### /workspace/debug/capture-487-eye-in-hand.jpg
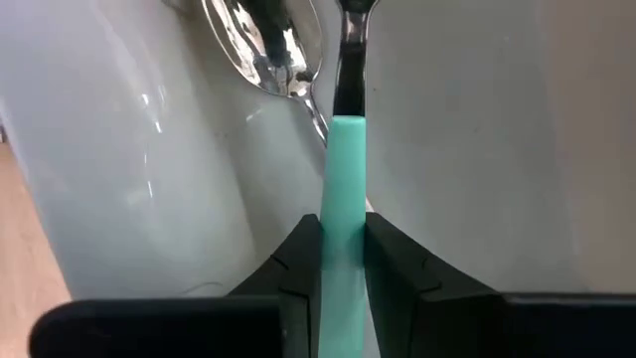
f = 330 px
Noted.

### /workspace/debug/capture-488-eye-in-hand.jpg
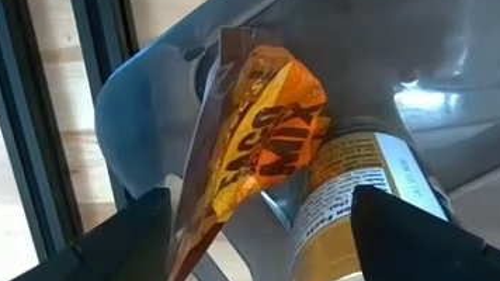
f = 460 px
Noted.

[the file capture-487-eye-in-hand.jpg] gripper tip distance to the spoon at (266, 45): 7.1 cm
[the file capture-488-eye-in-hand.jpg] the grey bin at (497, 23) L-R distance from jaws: right 10.6 cm
